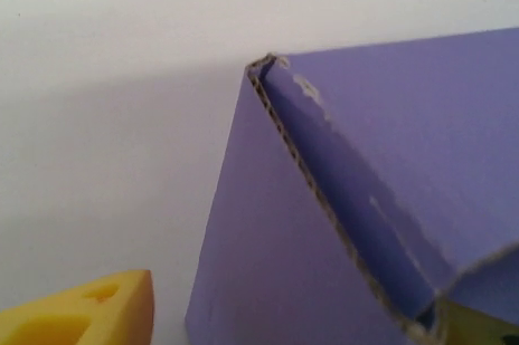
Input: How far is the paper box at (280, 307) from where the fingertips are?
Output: 0.9 inches.
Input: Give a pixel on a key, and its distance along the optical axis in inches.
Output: This image doesn't seem to have a key in it.
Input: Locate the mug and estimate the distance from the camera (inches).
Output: I don't see any mug in this image.
